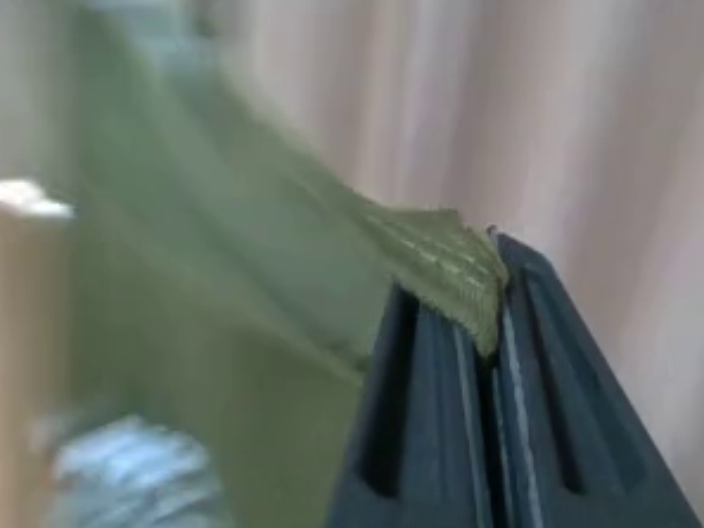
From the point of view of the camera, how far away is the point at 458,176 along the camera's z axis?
844 millimetres

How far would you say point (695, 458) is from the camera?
741 millimetres

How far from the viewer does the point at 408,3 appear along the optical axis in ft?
2.433

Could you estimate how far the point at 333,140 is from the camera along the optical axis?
39.32 inches

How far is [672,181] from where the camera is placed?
27.06 inches

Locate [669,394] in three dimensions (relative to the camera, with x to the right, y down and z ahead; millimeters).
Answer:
(311, 127, 713)

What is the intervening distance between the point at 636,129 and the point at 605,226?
10.3cm

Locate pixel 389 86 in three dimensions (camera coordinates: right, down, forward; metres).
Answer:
(0.044, -0.187, 0.812)

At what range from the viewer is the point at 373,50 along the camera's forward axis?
31.87 inches

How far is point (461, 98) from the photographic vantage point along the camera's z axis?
79.0cm

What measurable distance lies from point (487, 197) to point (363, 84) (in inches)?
7.29

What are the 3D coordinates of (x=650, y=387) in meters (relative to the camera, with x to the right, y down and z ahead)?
(0.305, 0.125, 0.746)

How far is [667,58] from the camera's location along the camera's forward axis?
65.1cm

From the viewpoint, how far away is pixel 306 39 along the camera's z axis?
3.029 feet
